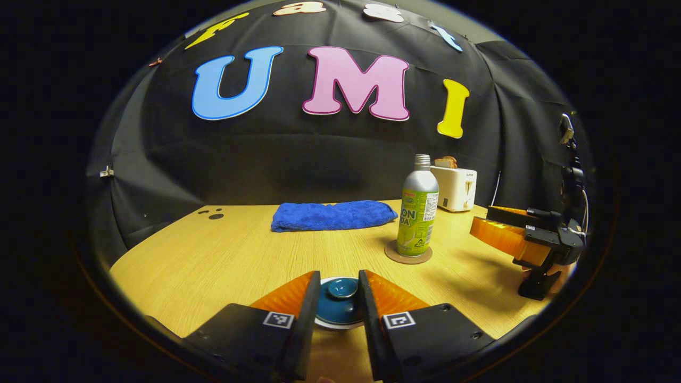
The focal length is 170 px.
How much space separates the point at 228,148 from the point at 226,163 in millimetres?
62

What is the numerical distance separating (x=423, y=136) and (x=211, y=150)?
77.9 centimetres

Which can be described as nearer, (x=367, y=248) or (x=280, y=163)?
(x=367, y=248)

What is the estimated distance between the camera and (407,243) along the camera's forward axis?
258 mm

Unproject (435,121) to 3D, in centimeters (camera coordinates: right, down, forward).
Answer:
(35.2, -32.5, 54.0)

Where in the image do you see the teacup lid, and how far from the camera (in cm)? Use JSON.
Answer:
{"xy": [341, 298], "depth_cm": 10.6}

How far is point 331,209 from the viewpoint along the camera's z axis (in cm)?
47.4

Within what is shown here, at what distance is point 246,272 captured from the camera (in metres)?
0.209

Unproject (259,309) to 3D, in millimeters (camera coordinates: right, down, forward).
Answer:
(-45, 69, 63)

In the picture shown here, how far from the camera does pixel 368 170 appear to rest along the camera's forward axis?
0.580 meters

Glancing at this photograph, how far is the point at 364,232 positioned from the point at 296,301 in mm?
307

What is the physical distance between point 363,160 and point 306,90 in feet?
1.079

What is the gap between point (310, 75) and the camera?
423mm

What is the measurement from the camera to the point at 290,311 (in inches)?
2.84

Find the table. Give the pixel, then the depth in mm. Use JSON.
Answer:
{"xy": [212, 250], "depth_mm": 252}

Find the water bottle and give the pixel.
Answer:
(418,210)

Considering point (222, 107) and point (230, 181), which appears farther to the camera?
point (230, 181)

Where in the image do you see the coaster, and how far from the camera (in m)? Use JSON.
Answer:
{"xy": [408, 259], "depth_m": 0.255}

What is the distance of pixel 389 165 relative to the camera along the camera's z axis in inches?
22.98

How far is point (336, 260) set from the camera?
0.267 m

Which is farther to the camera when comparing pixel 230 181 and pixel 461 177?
pixel 230 181

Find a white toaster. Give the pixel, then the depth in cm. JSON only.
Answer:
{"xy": [455, 188], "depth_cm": 49.6}
